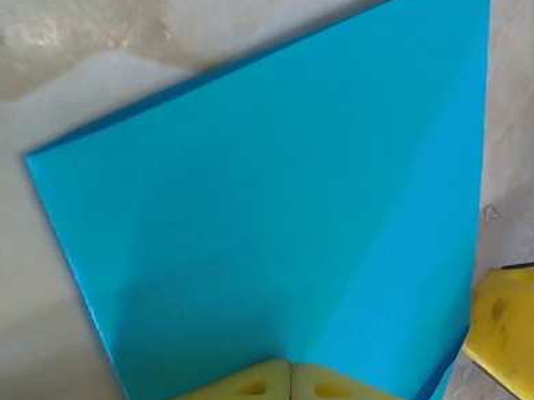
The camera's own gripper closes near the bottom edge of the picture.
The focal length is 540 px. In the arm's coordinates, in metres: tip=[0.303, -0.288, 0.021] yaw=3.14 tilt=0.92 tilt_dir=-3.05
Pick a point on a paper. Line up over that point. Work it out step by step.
Paper: pixel (255, 215)
Going straight down, the gripper lands at: (263, 374)
Error right in the image ≈ -0.005 m
Error up in the image ≈ 0.034 m
Image right, in the arm's axes = (cos(yaw), sin(yaw)) = (cos(3.14), sin(3.14)) = (-1.000, 0.002)
Image up, in the arm's axes = (-sin(yaw), cos(yaw)) = (-0.002, -1.000)
Move = error right × image right + error up × image up = -0.005 × (-1.000, 0.002) + 0.034 × (-0.002, -1.000) = (0.005, -0.034) m
Goal = tip + move = (0.303, -0.288) + (0.005, -0.034) = (0.308, -0.322) m
Distance to move = √(0.005² + (-0.034)²) = 0.034 m
Lined up already (within 0.02 m)? 0.034 ≥ 0.02, so no
